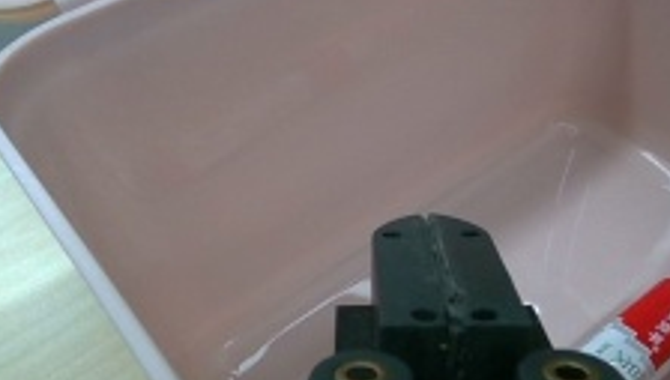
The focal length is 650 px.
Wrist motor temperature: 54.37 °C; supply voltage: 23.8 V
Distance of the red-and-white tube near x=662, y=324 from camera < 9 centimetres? no
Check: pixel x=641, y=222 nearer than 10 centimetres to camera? no
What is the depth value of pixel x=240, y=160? about 22.9 centimetres
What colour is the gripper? The gripper is black.
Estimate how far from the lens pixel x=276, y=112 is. about 22.9 centimetres
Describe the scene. A closed black gripper is held over a pale pinkish bin with a light rim. A red and white item with printed lettering is partly visible at the lower right. The bin sits on a light, wood-like surface.
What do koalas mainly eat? Eucalyptus leaves
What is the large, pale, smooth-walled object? It is a plastic bin or tub.
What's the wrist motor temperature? The wrist motor temperature is 54.37 °C.
